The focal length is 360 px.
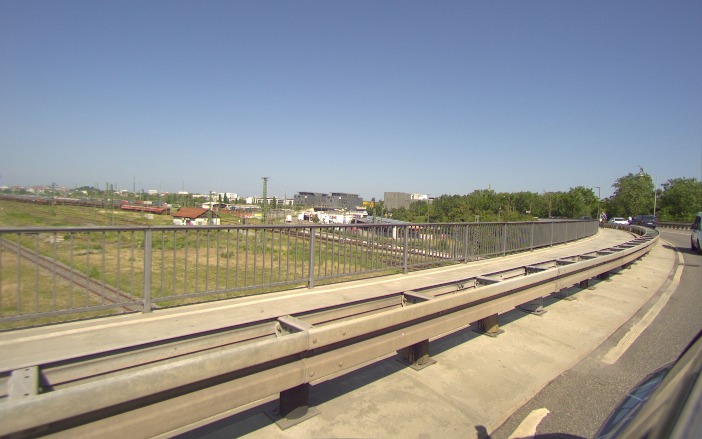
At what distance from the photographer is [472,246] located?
9232 millimetres

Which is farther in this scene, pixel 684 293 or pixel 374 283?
pixel 374 283

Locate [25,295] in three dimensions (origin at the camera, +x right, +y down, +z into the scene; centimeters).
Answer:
(-2999, 721, 3391)

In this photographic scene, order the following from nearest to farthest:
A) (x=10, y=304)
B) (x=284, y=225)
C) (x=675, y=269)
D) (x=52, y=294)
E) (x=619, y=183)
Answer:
(x=284, y=225), (x=675, y=269), (x=10, y=304), (x=52, y=294), (x=619, y=183)

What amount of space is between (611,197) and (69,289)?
309 ft

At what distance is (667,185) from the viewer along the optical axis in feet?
233

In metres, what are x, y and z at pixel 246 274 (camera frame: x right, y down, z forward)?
(-13.24, 7.56, 48.17)

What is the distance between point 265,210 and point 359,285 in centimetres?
3353

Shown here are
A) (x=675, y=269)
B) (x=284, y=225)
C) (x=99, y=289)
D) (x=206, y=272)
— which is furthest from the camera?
(x=206, y=272)

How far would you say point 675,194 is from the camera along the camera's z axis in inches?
2477

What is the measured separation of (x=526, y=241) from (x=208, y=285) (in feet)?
120

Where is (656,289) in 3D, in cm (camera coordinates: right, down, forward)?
(603, 140, 706)

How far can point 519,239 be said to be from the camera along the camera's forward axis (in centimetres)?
1130

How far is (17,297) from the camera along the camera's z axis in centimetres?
3310

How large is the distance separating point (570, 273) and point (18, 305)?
40882 mm

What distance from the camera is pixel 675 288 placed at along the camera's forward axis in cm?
751

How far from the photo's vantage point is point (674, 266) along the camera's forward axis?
1043cm

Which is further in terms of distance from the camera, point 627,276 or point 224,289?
point 224,289

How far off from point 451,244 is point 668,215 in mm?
74488

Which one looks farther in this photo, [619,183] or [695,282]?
[619,183]

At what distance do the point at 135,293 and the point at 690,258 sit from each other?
41776mm

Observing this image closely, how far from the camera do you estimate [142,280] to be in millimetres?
41571

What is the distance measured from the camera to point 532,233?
39.7 ft
